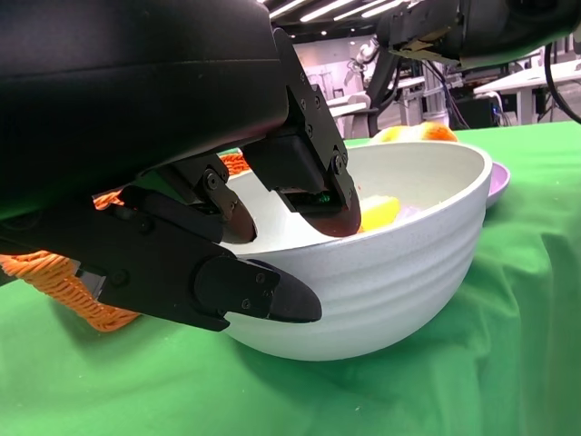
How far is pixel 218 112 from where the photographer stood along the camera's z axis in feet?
0.278

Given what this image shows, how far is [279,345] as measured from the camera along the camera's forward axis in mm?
181

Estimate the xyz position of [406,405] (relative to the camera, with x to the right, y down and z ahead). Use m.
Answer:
(0.051, 0.088, 0.165)

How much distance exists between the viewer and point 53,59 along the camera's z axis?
61 millimetres

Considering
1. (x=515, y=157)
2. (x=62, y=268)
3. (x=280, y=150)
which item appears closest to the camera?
(x=280, y=150)

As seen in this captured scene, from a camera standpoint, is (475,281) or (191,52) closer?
(191,52)

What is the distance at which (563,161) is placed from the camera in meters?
0.420

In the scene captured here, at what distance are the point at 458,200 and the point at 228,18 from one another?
11.9 centimetres

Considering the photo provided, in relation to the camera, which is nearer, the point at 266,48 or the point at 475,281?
the point at 266,48

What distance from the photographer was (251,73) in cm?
9.4

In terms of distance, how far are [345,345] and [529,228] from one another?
216mm

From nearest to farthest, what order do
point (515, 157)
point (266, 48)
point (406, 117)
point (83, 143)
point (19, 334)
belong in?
point (83, 143), point (266, 48), point (19, 334), point (515, 157), point (406, 117)

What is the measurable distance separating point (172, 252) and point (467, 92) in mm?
3275

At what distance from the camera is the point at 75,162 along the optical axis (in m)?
0.066

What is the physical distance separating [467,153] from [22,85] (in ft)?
0.783

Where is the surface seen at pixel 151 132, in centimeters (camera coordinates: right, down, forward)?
(-3.0, -1.8, 7.3)

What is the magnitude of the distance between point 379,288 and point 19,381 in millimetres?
273

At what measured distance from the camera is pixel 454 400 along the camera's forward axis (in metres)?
0.166

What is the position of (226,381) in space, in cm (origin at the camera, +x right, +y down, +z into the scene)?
(-4.1, 9.5, 20.6)

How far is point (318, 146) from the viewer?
145 mm

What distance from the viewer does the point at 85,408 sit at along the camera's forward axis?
0.701 feet

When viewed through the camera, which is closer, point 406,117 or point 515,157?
point 515,157

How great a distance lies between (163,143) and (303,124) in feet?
0.228
